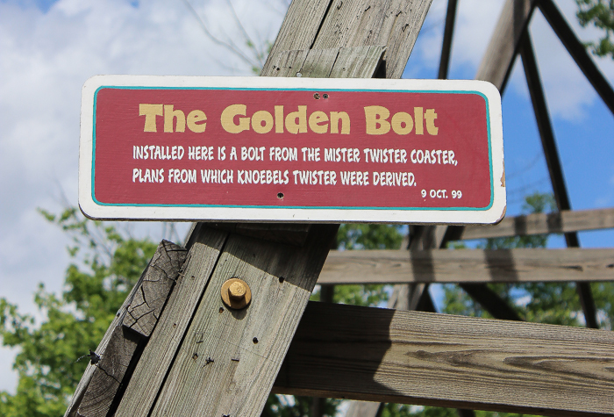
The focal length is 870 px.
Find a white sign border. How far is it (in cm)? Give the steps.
Pixel: (289, 212)
Edges: (79, 149), (503, 163)
Span in the image = sqrt((503 - 79)^2 + (163 - 149)^2) = 424 px
Actual span: about 58.4 cm
Distance from the camera = focal length * actual span / span in the image = 870 * 58.4 / 424 = 119.8 cm
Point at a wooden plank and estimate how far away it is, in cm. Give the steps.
Pixel: (554, 167)
Edges: (525, 32), (594, 327)
Span in the image = sqrt((594 - 525)^2 + (327 - 32)^2) = 303 px
Actual span: about 103.6 cm
Distance from the camera = focal length * actual span / span in the image = 870 * 103.6 / 303 = 297.5 cm
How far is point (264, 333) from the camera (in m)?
1.174
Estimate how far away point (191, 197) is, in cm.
117.6
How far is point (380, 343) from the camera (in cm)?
141.0
